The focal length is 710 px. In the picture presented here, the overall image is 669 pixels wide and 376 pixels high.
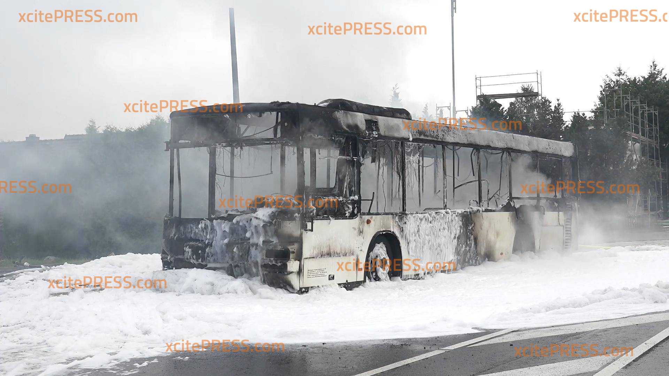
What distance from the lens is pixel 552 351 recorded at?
673 cm

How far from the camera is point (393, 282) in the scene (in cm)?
1191

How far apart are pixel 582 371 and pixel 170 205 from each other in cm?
776

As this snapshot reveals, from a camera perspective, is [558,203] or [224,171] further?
[558,203]

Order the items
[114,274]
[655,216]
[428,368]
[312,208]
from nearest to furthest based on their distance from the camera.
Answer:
1. [428,368]
2. [312,208]
3. [114,274]
4. [655,216]

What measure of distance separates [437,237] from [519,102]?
34.2 m

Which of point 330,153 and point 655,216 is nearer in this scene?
point 330,153

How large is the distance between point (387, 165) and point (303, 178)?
213 centimetres

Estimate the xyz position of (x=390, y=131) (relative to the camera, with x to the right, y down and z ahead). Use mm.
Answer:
(954, -978, 12125)

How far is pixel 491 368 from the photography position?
19.9 feet

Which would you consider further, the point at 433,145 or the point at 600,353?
the point at 433,145

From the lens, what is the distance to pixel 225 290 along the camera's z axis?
400 inches

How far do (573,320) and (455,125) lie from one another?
6306 millimetres

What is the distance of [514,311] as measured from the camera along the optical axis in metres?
9.05

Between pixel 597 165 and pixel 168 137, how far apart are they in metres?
22.2

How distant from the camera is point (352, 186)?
11336 mm

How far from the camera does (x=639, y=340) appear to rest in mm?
7176

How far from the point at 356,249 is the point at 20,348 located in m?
5.59

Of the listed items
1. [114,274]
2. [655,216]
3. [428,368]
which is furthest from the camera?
[655,216]

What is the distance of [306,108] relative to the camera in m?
10.7

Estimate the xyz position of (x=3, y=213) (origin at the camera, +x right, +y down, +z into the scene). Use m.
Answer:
(-14.54, 1.14, 31.02)

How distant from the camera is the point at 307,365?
625 centimetres

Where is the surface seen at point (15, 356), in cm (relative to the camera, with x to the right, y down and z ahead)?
(-296, 156, 655)
